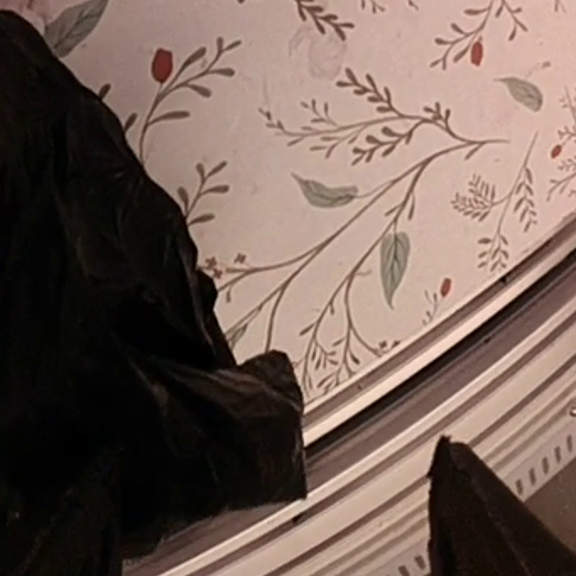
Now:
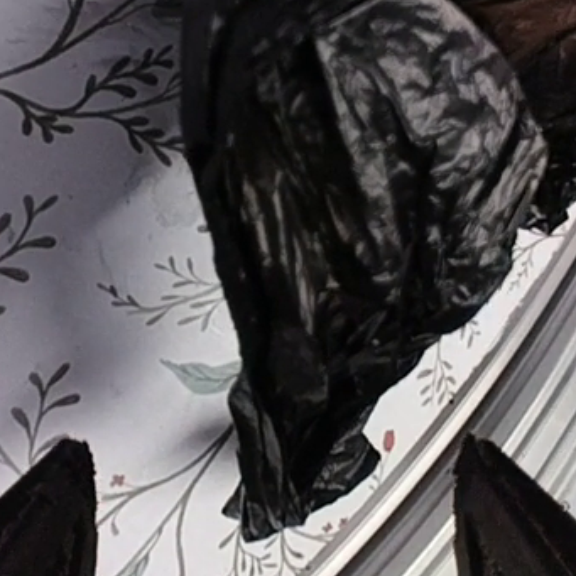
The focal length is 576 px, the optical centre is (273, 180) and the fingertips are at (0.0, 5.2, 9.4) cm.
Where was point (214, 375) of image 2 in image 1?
[327, 194]
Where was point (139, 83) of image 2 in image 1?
out of view
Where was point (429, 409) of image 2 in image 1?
[483, 272]
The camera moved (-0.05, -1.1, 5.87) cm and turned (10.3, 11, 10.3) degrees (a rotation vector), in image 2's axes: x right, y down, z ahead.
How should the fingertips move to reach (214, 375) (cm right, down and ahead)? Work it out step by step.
In image 1: (327, 194)
Lens distortion: too large to triangulate
Estimated depth ≈ 15.6 cm
Right of the camera ≈ -1.7 cm
Down from the camera ≈ 5.5 cm
Offset = (right, down, depth) - fingertips = (-1.7, 5.5, 15.6) - (0.0, 5.2, 9.4) = (-1.7, 0.3, 6.2) cm
Would closing now pinch that exact spot? no
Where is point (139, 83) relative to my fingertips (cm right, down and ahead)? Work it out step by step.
In image 1: out of view, so can't triangulate
Estimated depth ≈ 15.1 cm
Right of the camera = (x - centre x) * depth / focal length = (139 - 273) * 15.1 / 576 = -3.5 cm
Down from the camera = (y - centre y) * depth / focal length = (83 - 180) * 15.1 / 576 = -2.5 cm
Offset = (right, down, depth) - fingertips = (-3.5, -2.5, 15.1) - (0.0, 5.2, 9.4) = (-3.5, -7.7, 5.7) cm
Would closing now pinch that exact spot? no
